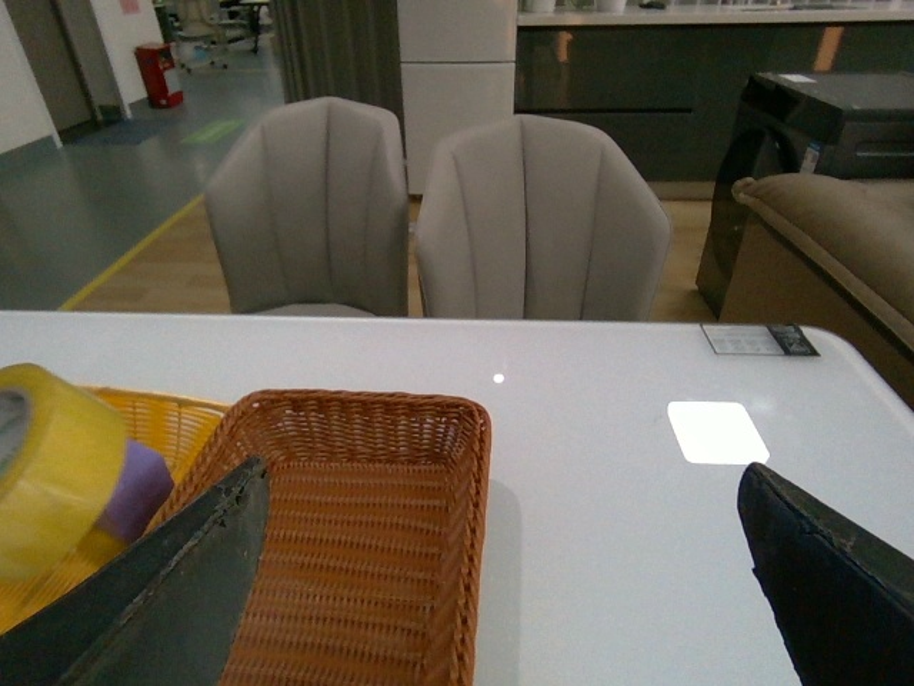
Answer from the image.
The straight-line distance between the gripper tips and the brown basket at pixel column 357, row 500 is 0.433 m.
